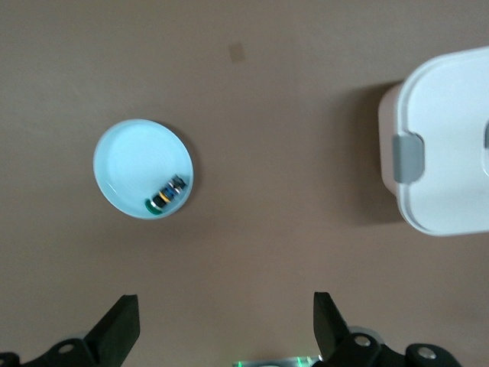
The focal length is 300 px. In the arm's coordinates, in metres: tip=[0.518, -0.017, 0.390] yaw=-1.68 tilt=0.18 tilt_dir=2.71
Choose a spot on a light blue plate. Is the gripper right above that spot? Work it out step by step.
Light blue plate: at (140, 154)
Spot straight below the gripper: (253, 164)
Gap right in the image: about -0.212 m
Gap up in the image: about 0.020 m
Image right, in the arm's axes = (cos(yaw), sin(yaw)) = (cos(-1.68), sin(-1.68)) = (-0.109, -0.994)
Image up, in the arm's axes = (-sin(yaw), cos(yaw)) = (0.994, -0.109)
Move = gap right * image right + gap up * image up = -0.212 * (-0.109, -0.994) + 0.020 * (0.994, -0.109) = (0.043, 0.209) m
Goal = tip + move = (0.518, -0.017) + (0.043, 0.209) = (0.561, 0.192) m
Distance to move = sqrt(0.043^2 + 0.209^2) = 0.213 m
Lined up (within 0.02 m)? 0.213 >= 0.02, so no
